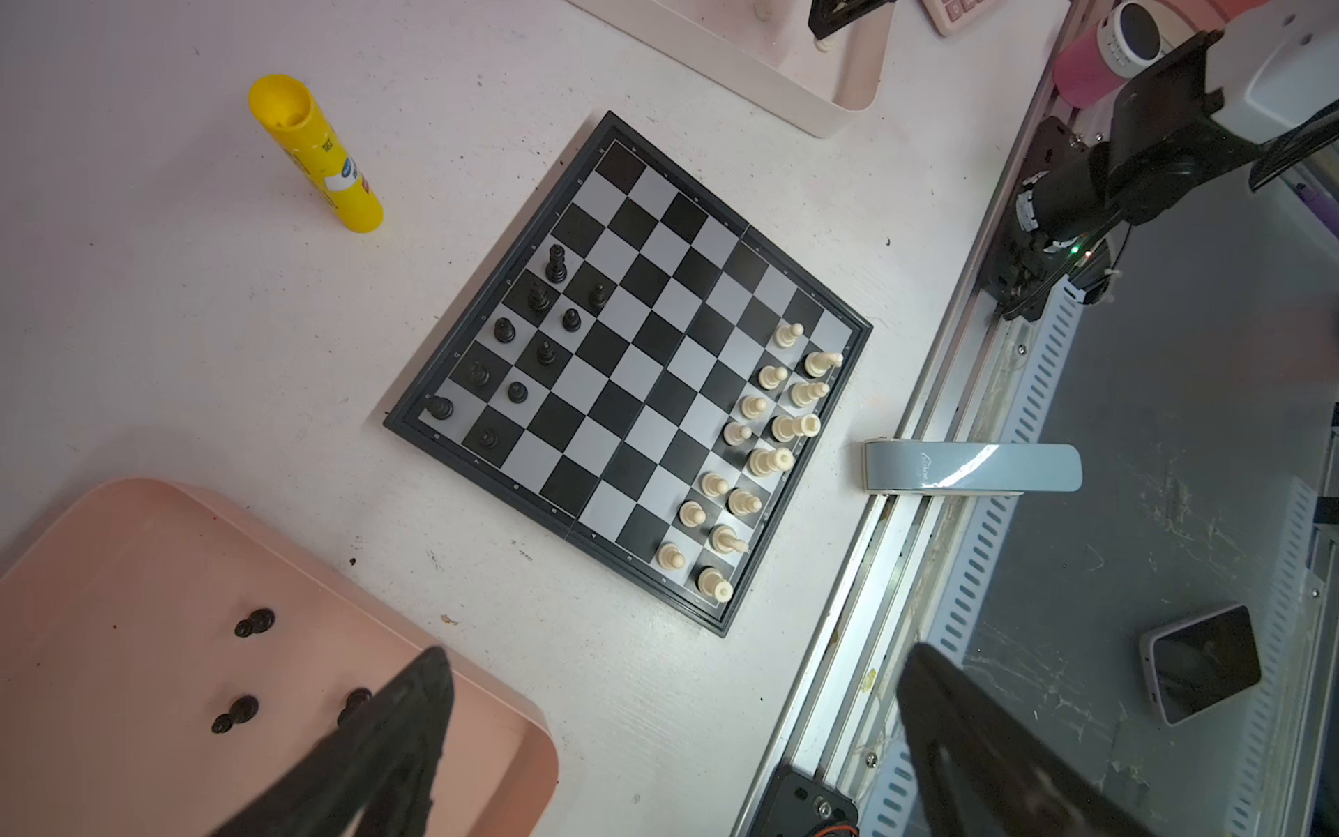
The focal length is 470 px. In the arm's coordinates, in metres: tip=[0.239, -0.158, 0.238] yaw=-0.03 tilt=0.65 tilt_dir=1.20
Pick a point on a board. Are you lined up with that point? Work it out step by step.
Board: pixel (597, 455)
Where the gripper would land if lowered straight down: (588, 546)
Error right in the picture ≈ 0.004 m
Error up in the picture ≈ 0.054 m
Picture right, in the arm's axes = (cos(yaw), sin(yaw)) = (cos(-0.03), sin(-0.03)) = (1.000, -0.030)
Picture up, in the arm's axes = (-sin(yaw), cos(yaw)) = (0.030, 1.000)
Move = error right × picture right + error up × picture up = 0.004 × (1.000, -0.030) + 0.054 × (0.030, 1.000) = (0.006, 0.054) m
Goal = tip + move = (0.239, -0.158) + (0.006, 0.054) = (0.245, -0.104) m
Distance to move = √(0.006² + 0.054²) = 0.054 m
Lined up (within 0.02 m)? 0.054 ≥ 0.02, so no
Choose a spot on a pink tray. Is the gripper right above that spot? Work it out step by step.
Pink tray: pixel (127, 597)
Where the gripper would land if lowered straight down: (588, 546)
Error right in the picture ≈ -0.241 m
Error up in the picture ≈ -0.017 m
Picture right, in the arm's axes = (cos(yaw), sin(yaw)) = (cos(-0.03), sin(-0.03)) = (1.000, -0.030)
Picture up, in the arm's axes = (-sin(yaw), cos(yaw)) = (0.030, 1.000)
Move = error right × picture right + error up × picture up = -0.241 × (1.000, -0.030) + (-0.017) × (0.030, 1.000) = (-0.242, -0.010) m
Goal = tip + move = (0.239, -0.158) + (-0.242, -0.010) = (-0.003, -0.168) m
Distance to move = √((-0.242)² + (-0.010)²) = 0.242 m
Lined up (within 0.02 m)? 0.242 ≥ 0.02, so no
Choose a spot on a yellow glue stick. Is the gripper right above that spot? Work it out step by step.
Yellow glue stick: pixel (286, 109)
Where the gripper would land if lowered straight down: (588, 546)
Error right in the picture ≈ -0.146 m
Error up in the picture ≈ 0.196 m
Picture right, in the arm's axes = (cos(yaw), sin(yaw)) = (cos(-0.03), sin(-0.03)) = (1.000, -0.030)
Picture up, in the arm's axes = (-sin(yaw), cos(yaw)) = (0.030, 1.000)
Move = error right × picture right + error up × picture up = -0.146 × (1.000, -0.030) + 0.196 × (0.030, 1.000) = (-0.140, 0.200) m
Goal = tip + move = (0.239, -0.158) + (-0.140, 0.200) = (0.099, 0.042) m
Distance to move = √((-0.140)² + 0.200²) = 0.244 m
Lined up (within 0.02 m)? 0.244 ≥ 0.02, so no
